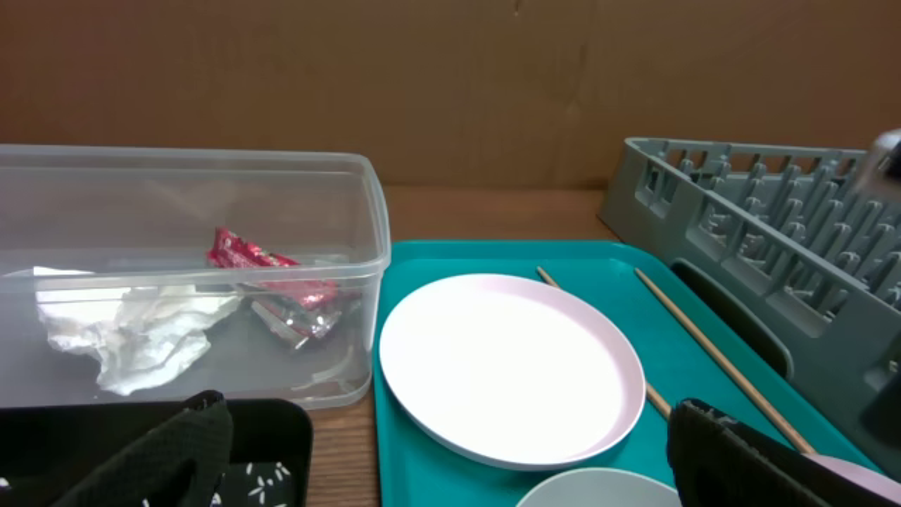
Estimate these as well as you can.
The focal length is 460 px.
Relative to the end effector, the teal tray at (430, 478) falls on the left.
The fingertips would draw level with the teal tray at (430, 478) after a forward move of 4.1 inches.
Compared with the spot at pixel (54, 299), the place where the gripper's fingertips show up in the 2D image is lower.
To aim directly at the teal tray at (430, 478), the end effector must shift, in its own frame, down.
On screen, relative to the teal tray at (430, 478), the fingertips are higher.
